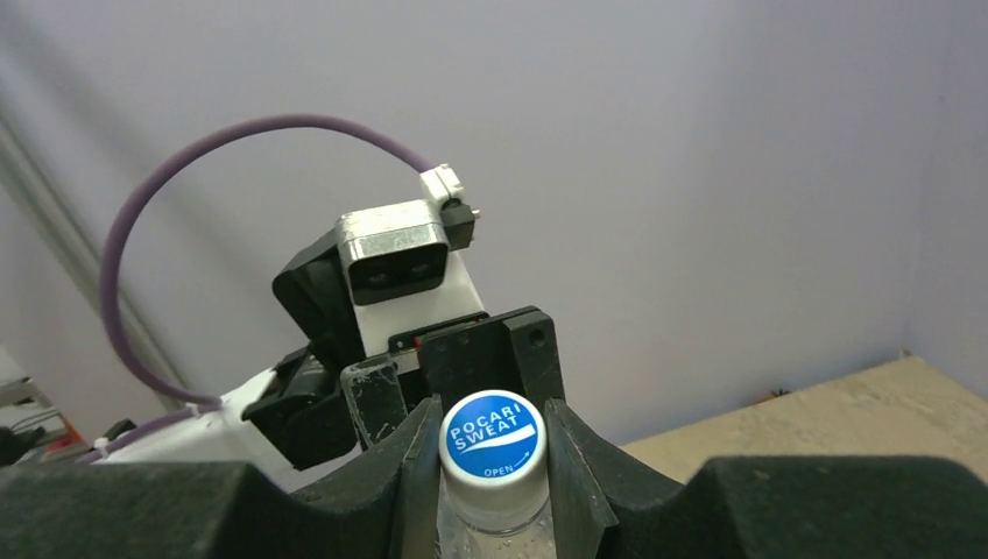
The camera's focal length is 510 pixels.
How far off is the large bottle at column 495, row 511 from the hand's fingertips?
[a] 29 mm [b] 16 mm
[a] 29 mm
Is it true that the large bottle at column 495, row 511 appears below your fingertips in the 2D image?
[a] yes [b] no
[a] yes
